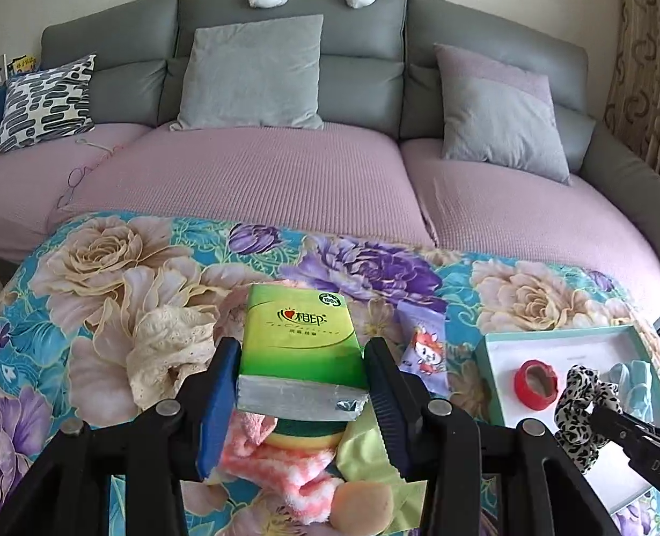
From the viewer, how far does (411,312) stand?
0.34 metres

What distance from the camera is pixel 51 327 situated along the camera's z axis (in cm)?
26.9

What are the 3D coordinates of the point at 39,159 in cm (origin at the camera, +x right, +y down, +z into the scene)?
(-81.6, -30.9, 62.4)

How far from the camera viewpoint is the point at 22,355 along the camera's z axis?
0.24 meters

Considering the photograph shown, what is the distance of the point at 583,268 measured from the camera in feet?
1.58

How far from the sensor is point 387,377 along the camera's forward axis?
0.09 m

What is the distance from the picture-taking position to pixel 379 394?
0.10 metres

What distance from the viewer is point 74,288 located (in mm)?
319

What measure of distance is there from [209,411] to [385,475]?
22.0 centimetres

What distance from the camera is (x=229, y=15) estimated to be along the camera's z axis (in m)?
0.78

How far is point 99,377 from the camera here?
25.2 centimetres

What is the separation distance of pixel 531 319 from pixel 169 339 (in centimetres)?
42.0

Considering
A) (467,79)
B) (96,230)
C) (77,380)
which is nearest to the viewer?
(77,380)

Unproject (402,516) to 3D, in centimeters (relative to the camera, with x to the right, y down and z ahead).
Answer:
(6.3, 19.8, 20.4)

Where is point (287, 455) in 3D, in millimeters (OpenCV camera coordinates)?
(-29, 140, 216)

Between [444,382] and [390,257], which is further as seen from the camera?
[390,257]

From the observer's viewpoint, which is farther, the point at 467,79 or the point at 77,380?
the point at 467,79

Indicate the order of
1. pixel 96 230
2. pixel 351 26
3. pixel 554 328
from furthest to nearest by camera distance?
pixel 351 26 > pixel 96 230 > pixel 554 328

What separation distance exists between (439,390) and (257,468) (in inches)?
6.95

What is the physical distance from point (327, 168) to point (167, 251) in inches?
13.87

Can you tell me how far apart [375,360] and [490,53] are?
1128mm

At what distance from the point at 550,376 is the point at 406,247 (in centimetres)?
26.5
